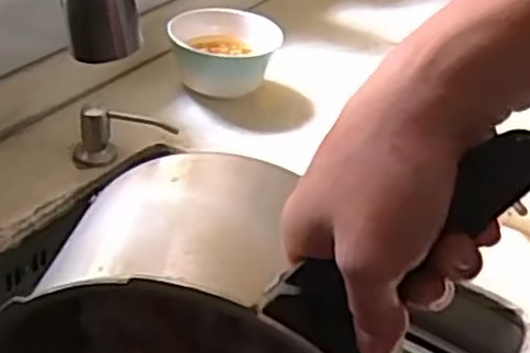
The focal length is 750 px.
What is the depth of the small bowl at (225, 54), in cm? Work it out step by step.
Edge pixels: (167, 36), (284, 36)
True size ~ 13.3 cm
Size in pixels = 284 - 167 = 117 px
Depth = focal length * true size / size in pixels = 750 * 13.3 / 117 = 85.3 cm
